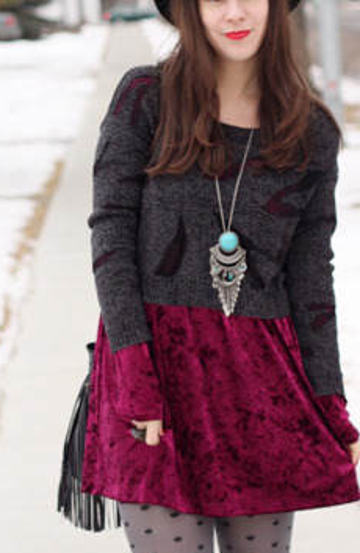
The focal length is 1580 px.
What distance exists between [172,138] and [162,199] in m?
0.11

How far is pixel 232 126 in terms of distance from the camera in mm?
2990

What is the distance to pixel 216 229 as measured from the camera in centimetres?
294

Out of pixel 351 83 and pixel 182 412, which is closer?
pixel 182 412

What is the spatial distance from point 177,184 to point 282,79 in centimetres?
29

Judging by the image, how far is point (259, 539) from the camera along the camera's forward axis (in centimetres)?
299

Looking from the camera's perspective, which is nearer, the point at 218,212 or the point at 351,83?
the point at 218,212

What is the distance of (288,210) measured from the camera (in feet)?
9.78

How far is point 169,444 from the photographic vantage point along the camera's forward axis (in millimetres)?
2871

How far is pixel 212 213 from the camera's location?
294 cm

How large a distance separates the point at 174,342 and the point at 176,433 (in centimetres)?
17

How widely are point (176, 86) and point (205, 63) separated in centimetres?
7

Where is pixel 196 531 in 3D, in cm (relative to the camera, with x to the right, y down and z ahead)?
(3, 48, 292)

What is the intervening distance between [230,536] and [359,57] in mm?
34670

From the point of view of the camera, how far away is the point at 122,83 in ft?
10.00

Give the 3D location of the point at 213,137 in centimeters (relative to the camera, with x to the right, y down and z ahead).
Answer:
(6, -26, 294)

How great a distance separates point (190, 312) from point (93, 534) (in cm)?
271

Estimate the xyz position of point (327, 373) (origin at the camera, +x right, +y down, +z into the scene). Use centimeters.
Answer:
(28, 19, 302)

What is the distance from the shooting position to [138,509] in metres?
2.90

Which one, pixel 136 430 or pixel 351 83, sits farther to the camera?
pixel 351 83

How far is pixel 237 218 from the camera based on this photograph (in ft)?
9.67
